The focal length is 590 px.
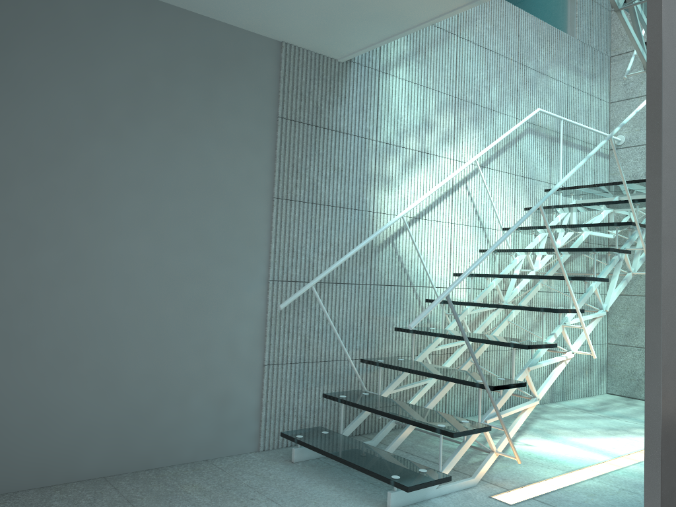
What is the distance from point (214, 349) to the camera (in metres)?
2.65

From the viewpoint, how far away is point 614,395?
473cm

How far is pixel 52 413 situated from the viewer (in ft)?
7.31

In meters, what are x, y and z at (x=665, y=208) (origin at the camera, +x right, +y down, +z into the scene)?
(0.58, -0.04, 1.04)

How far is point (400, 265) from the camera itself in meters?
3.37

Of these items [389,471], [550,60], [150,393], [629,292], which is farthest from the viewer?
[629,292]

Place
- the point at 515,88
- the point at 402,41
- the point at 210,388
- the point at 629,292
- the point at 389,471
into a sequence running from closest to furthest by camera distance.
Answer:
the point at 389,471
the point at 210,388
the point at 402,41
the point at 515,88
the point at 629,292

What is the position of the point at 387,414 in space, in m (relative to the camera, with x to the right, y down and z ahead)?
(0.21, 0.78, 2.51)

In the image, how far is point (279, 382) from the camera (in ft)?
9.32

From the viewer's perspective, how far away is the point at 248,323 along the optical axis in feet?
9.07

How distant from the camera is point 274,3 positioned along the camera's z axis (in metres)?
2.53

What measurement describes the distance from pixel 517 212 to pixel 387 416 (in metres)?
2.12

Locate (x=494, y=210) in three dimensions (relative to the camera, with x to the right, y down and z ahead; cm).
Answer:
(101, -15, 379)

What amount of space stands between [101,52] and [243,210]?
0.90 metres

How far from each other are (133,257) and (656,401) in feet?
6.60

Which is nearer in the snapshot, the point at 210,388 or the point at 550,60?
the point at 210,388

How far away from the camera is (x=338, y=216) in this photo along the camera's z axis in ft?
10.2

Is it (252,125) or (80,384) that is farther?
(252,125)

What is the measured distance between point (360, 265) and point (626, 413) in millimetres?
2308

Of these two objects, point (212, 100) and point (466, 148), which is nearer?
point (212, 100)

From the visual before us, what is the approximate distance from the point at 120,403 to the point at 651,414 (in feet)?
6.62

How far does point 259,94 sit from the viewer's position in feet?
9.33

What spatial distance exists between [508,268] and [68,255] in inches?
99.4
